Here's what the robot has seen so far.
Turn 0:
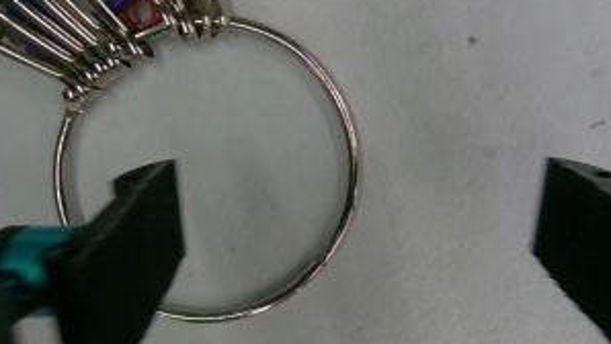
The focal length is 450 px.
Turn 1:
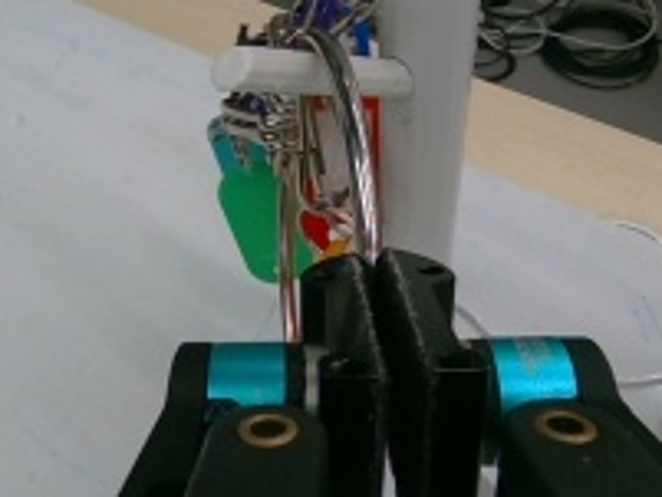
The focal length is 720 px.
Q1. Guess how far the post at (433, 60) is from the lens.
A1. 14.5 cm

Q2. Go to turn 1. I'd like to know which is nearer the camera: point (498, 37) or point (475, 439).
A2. Point (475, 439)

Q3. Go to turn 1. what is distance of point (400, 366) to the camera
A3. 9.0 cm

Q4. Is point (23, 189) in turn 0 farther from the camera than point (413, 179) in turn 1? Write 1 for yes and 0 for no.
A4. 0

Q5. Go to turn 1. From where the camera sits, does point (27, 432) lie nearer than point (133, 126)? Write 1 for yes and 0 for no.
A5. 1

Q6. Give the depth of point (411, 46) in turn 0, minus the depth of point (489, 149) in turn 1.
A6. -22.5 cm

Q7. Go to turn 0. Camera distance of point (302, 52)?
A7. 12.4 cm

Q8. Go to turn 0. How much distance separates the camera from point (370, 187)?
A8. 13.0 cm

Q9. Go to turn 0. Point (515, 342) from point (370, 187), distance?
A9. 6.7 cm

